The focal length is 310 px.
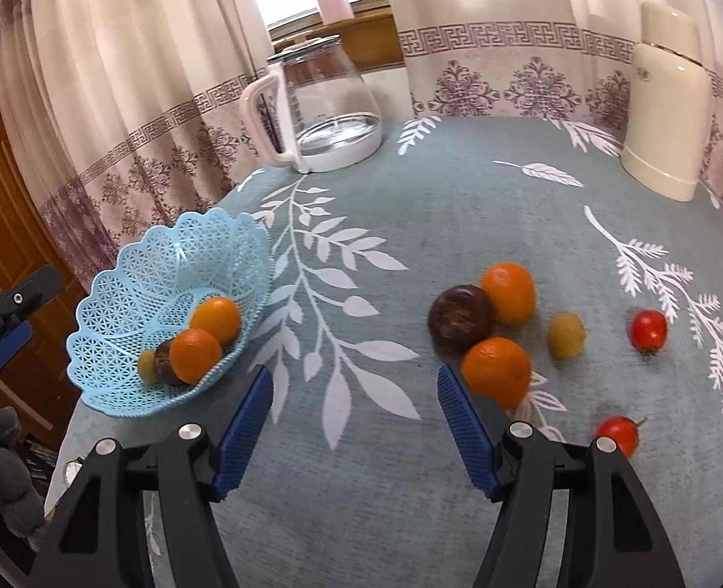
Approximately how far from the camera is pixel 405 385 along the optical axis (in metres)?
0.181

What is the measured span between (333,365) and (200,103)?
27.01 inches

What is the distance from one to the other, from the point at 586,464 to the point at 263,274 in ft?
0.747

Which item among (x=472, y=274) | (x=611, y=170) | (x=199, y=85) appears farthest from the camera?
(x=199, y=85)

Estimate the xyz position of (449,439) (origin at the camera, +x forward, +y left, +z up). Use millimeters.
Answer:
(152, -48, -79)

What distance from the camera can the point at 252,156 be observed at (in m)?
0.628

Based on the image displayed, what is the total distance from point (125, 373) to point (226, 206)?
0.905ft

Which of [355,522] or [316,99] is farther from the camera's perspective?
[316,99]

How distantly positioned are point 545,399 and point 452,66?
0.542 m

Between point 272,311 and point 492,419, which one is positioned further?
point 272,311

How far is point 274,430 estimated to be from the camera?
0.177 metres

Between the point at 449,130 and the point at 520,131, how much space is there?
4.42 inches

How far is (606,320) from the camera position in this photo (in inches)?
6.57

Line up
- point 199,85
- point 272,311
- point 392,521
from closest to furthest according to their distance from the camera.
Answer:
point 392,521 → point 272,311 → point 199,85

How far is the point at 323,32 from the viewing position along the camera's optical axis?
0.457 meters

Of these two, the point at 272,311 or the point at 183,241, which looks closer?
the point at 272,311

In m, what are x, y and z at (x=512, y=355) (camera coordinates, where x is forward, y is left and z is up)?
(0.142, -0.076, -0.031)

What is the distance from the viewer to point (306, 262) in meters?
0.284

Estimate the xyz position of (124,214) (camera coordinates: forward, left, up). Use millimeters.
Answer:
(935, 926, 306)

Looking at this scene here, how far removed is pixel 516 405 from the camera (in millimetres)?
153

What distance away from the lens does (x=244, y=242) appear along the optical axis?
271mm

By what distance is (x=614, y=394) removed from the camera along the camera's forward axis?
0.440 ft

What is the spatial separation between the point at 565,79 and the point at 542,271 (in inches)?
17.13
